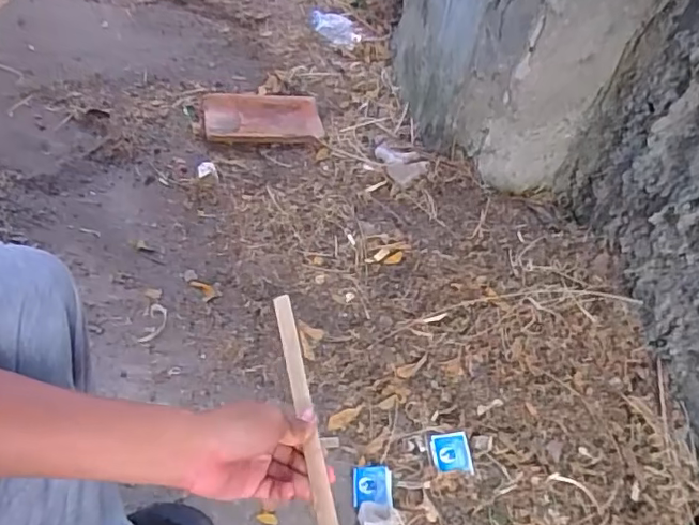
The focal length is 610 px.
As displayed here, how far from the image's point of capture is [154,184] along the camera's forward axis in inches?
51.97

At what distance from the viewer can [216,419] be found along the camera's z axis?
0.47 meters

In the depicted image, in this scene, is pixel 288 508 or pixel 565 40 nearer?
pixel 288 508

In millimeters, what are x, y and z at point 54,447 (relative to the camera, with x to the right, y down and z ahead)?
(-212, 132, 427)

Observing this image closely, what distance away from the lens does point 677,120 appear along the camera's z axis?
1099 millimetres

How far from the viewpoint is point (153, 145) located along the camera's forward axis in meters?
1.41

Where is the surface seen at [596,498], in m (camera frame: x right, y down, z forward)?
(0.373, 0.357, 0.933)

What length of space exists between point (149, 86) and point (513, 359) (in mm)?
1151

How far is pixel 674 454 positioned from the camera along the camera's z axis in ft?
3.29

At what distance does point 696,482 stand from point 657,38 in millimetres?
783

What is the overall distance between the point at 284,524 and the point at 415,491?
0.689ft

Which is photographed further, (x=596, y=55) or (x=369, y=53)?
(x=369, y=53)

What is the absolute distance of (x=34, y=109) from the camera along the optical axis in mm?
1425

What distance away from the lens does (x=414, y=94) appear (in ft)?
5.36

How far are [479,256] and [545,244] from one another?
0.14 meters

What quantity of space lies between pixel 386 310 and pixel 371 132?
565 mm

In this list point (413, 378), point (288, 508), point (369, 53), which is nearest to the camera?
point (288, 508)

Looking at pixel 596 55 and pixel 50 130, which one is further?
pixel 50 130

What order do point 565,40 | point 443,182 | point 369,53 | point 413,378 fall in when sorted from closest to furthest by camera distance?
point 413,378
point 565,40
point 443,182
point 369,53

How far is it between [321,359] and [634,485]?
0.54 meters

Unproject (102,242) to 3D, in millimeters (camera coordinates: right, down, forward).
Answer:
(-486, -39, 1176)

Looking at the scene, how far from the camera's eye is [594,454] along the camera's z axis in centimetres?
98.3

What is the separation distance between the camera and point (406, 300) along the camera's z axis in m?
1.17
